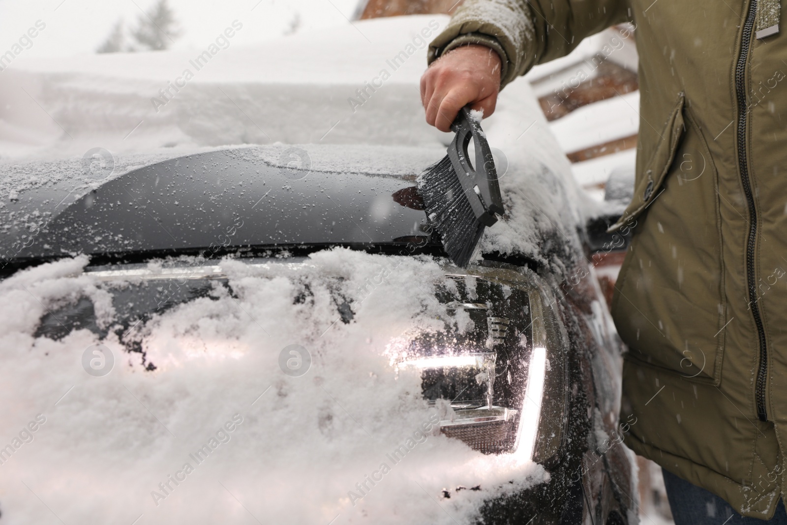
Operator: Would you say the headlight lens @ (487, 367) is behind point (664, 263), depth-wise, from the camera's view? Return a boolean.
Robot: false
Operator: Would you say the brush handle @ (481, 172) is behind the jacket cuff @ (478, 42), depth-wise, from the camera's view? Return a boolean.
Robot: false
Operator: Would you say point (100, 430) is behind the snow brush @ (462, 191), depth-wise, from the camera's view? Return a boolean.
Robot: false
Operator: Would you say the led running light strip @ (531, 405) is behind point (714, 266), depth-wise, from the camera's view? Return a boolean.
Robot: false
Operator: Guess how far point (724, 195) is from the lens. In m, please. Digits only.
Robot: 0.555
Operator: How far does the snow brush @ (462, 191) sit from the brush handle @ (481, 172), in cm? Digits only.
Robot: 3.7
